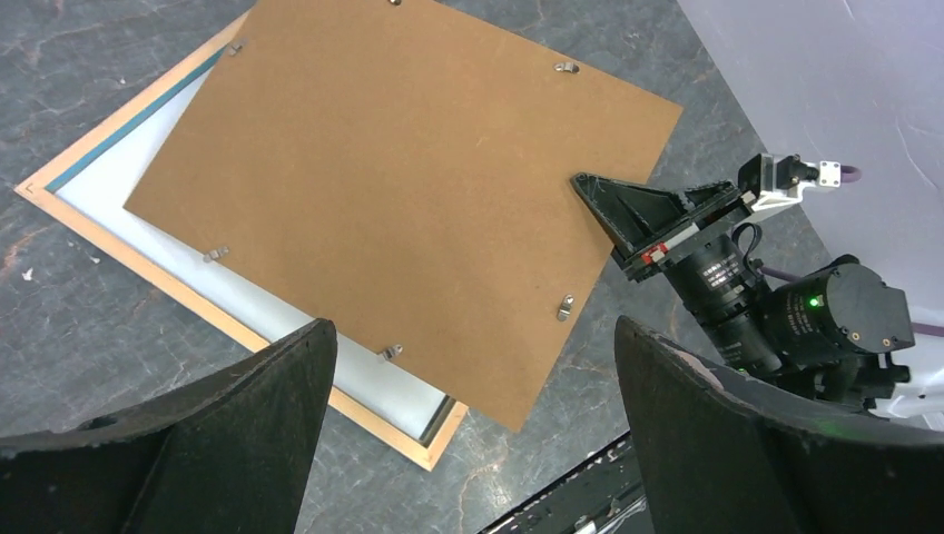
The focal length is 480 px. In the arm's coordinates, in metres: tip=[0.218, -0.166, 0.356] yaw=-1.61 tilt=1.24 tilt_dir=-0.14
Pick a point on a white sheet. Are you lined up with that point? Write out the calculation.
White sheet: at (384, 388)
Spot straight below the gripper: (371, 404)
Offset right in the picture: about 0.011 m
Offset up in the picture: about 0.014 m
Picture right, in the arm's axes = (cos(yaw), sin(yaw)) = (cos(-1.61), sin(-1.61)) = (-0.039, -0.999)
Picture up, in the arm's axes = (-sin(yaw), cos(yaw)) = (0.999, -0.039)
Move = offset right * picture right + offset up * picture up = 0.011 * (-0.039, -0.999) + 0.014 * (0.999, -0.039) = (0.014, -0.012) m
Goal = tip + move = (0.218, -0.166) + (0.014, -0.012) = (0.232, -0.178) m
Distance to move = sqrt(0.014^2 + (-0.012)^2) = 0.018 m
Lined up (within 0.02 m)? 0.018 < 0.02, so yes
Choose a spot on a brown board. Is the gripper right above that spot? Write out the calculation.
Brown board: at (382, 141)
Spot straight below the gripper: (371, 404)
Offset right in the picture: about -0.016 m, after correcting for the viewing angle (in raw pixels, the point is right of the landing spot)
Offset up in the picture: about 0.210 m
Picture right, in the arm's axes = (cos(yaw), sin(yaw)) = (cos(-1.61), sin(-1.61)) = (-0.039, -0.999)
Picture up, in the arm's axes = (-sin(yaw), cos(yaw)) = (0.999, -0.039)
Move = offset right * picture right + offset up * picture up = -0.016 * (-0.039, -0.999) + 0.210 * (0.999, -0.039) = (0.210, 0.008) m
Goal = tip + move = (0.218, -0.166) + (0.210, 0.008) = (0.428, -0.158) m
Distance to move = sqrt(0.210^2 + 0.008^2) = 0.210 m
Lined up (within 0.02 m)? 0.210 >= 0.02, so no
